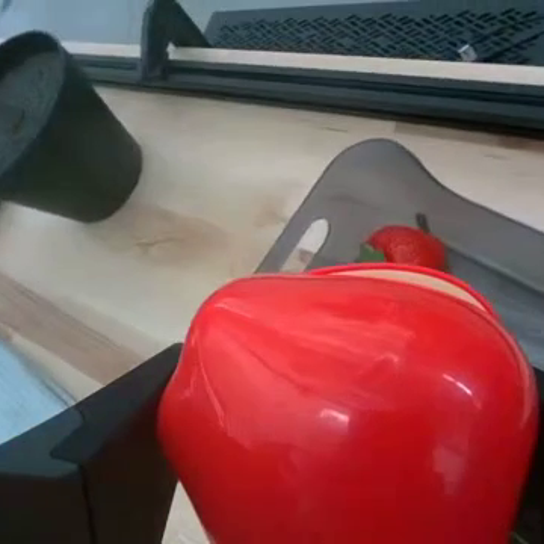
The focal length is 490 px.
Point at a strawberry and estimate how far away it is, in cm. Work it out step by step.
Location: (405, 247)
Edge pixels: (372, 233), (443, 245)
Size in the image = √((443 - 372)² + (245 - 233)²) = 72 px
Physical size ≈ 3.8 cm
Depth = focal length · physical size / size in the image = 490 · 3.8 / 72 = 25.9 cm
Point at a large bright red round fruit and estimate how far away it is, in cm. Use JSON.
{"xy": [351, 401], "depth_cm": 6.6}
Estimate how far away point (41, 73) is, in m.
0.328
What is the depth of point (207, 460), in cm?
7.3
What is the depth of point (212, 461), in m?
0.073
